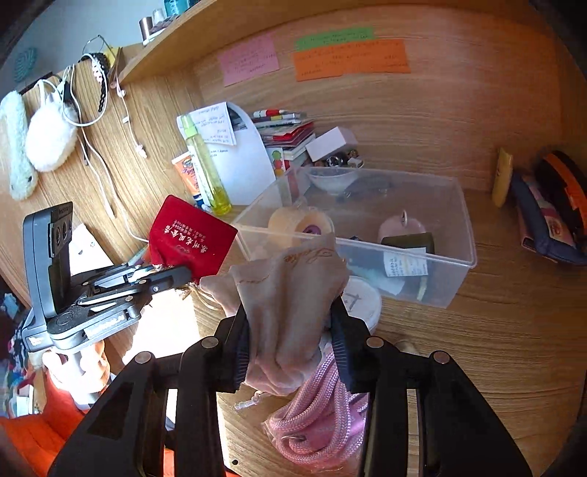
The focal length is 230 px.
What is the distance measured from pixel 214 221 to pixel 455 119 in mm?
401

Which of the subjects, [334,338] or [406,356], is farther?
[334,338]

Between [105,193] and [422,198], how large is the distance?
53.8 cm

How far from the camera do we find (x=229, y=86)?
16.24 inches

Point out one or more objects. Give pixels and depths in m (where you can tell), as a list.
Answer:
- white round jar [361,299]: 0.198 m
- white drawstring pouch [290,294]: 0.106 m
- clear plastic bin [455,228]

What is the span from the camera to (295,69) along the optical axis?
0.34 metres

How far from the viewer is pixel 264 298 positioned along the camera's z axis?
103mm

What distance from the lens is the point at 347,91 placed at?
32.9 cm

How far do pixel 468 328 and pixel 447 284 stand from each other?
61 mm

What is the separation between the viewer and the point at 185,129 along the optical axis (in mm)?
344

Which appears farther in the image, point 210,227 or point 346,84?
point 346,84

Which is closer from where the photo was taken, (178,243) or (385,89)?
(178,243)

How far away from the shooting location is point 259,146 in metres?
0.34

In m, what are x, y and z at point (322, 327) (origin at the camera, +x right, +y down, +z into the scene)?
(0.014, 0.037, 0.096)

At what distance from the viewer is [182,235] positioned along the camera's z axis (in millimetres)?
190

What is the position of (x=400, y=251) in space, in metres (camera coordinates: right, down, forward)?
(0.090, 0.006, 0.171)

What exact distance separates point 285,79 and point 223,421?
0.53 m

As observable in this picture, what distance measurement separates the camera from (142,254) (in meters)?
0.39
